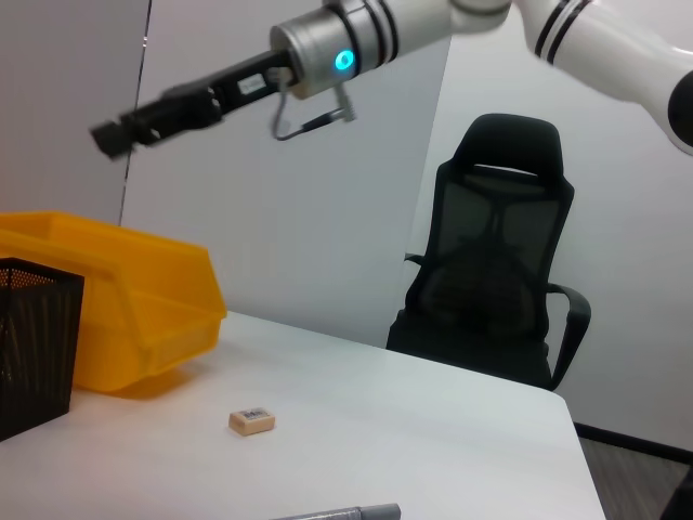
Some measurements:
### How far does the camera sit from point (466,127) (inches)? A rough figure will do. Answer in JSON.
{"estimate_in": 95}

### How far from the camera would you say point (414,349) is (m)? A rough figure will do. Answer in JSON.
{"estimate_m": 2.02}

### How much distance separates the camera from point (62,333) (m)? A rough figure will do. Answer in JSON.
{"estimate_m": 0.49}

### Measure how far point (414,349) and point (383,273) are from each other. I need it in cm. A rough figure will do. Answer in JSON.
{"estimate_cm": 115}

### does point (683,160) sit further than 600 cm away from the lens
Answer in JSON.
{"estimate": false}

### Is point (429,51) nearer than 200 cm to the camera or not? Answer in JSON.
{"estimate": true}

